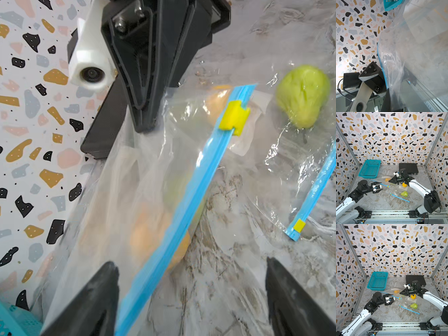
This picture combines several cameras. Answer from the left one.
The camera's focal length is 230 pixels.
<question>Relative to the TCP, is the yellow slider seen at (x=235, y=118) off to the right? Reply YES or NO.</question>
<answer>YES</answer>
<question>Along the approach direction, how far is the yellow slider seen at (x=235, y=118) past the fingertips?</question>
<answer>approx. 1.5 inches</answer>
